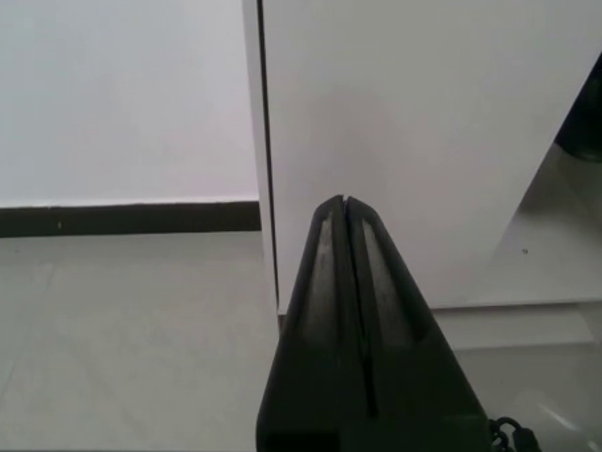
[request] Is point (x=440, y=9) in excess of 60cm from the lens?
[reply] No.
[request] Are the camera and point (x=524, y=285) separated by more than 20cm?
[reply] Yes.
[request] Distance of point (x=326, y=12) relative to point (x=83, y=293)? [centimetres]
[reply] 64.7cm.
